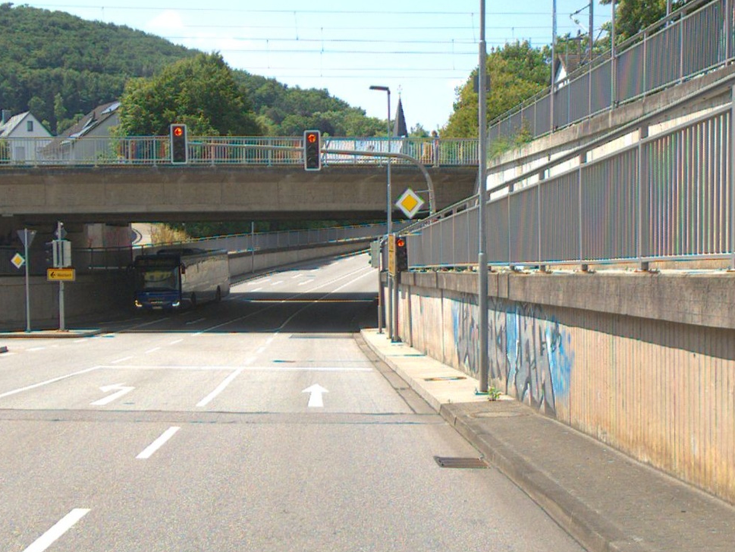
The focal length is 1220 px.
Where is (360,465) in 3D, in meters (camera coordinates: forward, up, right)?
(11.78, -1.74, -0.07)

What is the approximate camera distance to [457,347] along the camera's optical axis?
2494cm

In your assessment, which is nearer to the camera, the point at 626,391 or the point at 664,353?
the point at 664,353

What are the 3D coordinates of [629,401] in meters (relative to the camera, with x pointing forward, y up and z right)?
(11.29, -1.10, 2.41)

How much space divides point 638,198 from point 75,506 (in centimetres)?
554

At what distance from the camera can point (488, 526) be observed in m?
8.53

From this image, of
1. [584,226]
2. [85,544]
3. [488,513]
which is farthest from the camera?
[584,226]

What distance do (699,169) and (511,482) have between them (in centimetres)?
307

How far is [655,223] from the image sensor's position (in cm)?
1061

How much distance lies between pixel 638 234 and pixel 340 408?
7869mm

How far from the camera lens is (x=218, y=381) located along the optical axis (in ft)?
77.4

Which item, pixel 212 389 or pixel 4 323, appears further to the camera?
pixel 4 323

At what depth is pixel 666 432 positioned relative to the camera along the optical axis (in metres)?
10.1

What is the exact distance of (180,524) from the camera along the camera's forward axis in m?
8.52

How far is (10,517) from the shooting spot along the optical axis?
867 cm

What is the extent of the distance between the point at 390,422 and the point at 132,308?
52539mm

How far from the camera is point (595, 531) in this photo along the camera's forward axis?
7.85 meters

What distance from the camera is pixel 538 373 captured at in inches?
618

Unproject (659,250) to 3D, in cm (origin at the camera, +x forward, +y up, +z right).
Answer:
(1054, 20, 250)

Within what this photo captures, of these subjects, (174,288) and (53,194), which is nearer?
(53,194)

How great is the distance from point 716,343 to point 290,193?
1820 inches

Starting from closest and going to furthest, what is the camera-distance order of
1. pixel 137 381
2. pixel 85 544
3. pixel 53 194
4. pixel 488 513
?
pixel 85 544, pixel 488 513, pixel 137 381, pixel 53 194

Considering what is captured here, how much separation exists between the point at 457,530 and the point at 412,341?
92.0 feet
